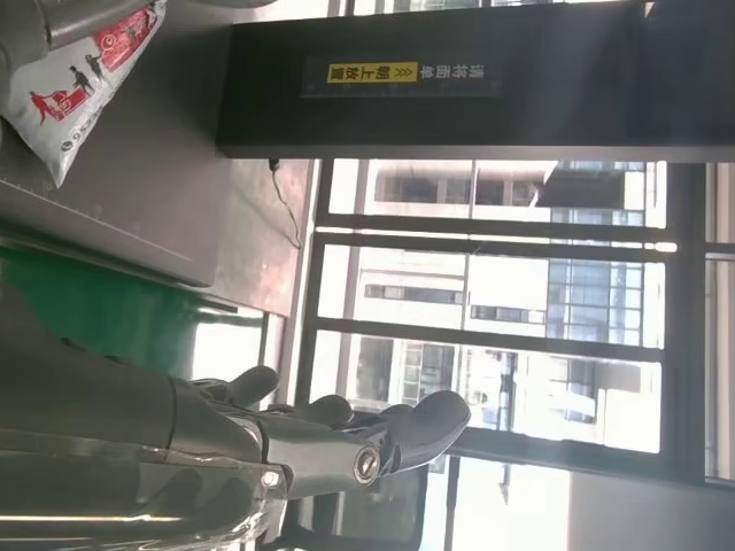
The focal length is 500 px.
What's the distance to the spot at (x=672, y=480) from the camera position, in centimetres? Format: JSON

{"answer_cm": 138.8}

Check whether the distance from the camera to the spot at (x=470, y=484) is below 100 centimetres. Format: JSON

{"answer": false}

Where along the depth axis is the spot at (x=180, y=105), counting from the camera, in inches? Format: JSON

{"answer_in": 15.5}

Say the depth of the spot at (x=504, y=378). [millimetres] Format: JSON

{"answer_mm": 1592}

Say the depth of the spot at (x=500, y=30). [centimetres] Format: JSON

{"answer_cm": 40.1}

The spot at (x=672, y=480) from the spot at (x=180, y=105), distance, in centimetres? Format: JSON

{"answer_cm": 156.0}

